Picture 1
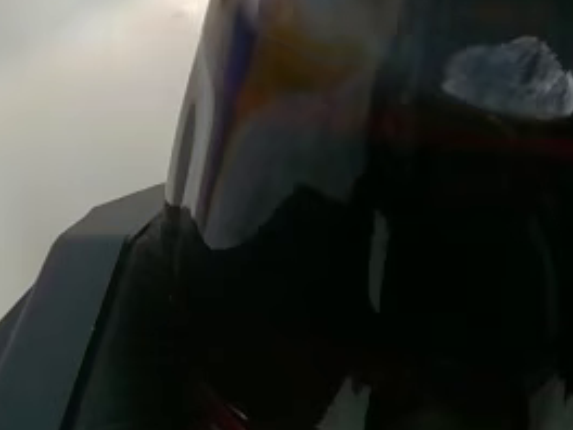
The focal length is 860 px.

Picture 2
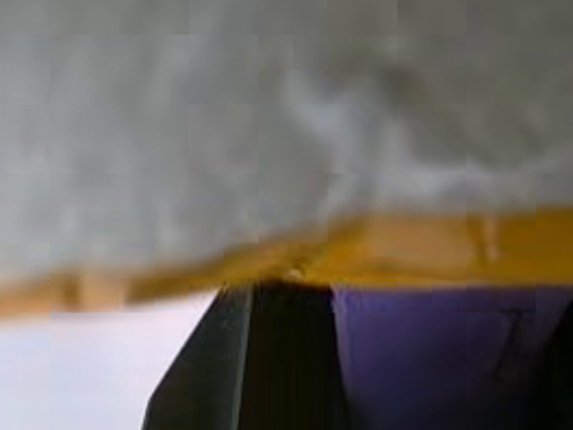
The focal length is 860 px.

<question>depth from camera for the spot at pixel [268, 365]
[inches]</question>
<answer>2.7 inches</answer>
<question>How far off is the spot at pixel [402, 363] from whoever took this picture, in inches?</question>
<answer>2.9 inches</answer>
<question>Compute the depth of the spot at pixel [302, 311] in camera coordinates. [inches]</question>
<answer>2.8 inches</answer>
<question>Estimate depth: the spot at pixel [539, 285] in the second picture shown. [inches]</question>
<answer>2.8 inches</answer>
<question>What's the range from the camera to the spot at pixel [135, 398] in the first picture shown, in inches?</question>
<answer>2.9 inches</answer>
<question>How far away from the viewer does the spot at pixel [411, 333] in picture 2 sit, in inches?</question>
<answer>2.8 inches</answer>
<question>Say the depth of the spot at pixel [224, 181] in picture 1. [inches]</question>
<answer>2.6 inches</answer>
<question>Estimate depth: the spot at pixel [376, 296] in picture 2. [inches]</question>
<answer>2.7 inches</answer>
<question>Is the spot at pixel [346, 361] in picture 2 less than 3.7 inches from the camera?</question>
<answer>yes</answer>
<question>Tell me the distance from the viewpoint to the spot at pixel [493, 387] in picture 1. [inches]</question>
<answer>2.6 inches</answer>
